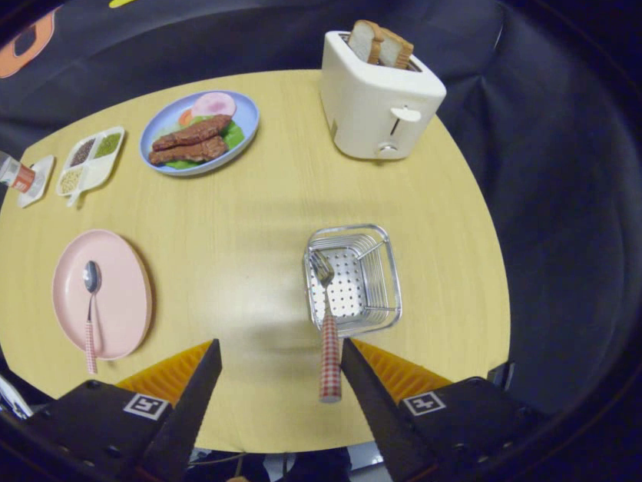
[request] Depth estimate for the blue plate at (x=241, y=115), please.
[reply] 35.8 cm
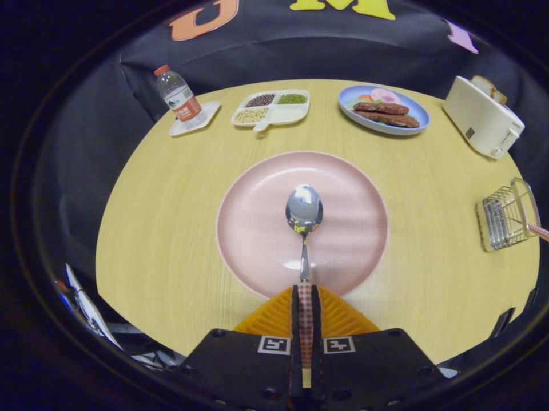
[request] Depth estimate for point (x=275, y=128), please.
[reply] 33.1 cm
